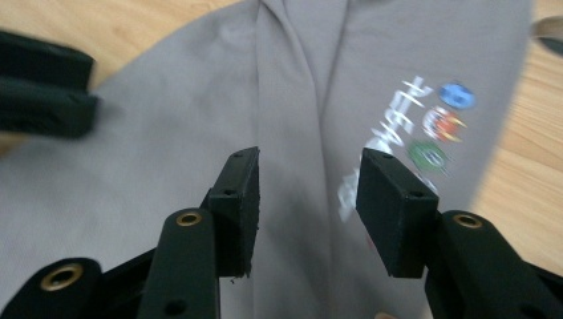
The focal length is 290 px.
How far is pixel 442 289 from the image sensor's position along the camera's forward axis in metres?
0.065

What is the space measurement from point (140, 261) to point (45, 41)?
150 millimetres

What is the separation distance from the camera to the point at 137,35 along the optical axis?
0.712ft

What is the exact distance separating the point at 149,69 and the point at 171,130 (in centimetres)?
5.9

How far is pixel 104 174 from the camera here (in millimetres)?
151

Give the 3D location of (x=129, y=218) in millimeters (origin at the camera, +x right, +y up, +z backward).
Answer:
(-73, -29, -138)

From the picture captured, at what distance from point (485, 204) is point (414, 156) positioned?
38mm

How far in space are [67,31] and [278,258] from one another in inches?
9.71

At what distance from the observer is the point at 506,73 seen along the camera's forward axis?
0.178 m

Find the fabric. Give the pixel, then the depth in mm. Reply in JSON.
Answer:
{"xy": [199, 100], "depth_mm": 178}

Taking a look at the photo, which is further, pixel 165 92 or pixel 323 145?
pixel 165 92

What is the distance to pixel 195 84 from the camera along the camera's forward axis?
7.31 inches

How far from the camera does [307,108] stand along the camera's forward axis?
6.53 inches

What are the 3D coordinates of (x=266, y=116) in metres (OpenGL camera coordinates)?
(-0.008, 0.024, -0.165)

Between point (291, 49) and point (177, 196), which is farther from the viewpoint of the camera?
point (291, 49)

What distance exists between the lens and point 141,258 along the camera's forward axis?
6.7cm

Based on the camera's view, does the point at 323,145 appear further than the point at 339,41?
No

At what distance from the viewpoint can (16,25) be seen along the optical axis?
9.16 inches
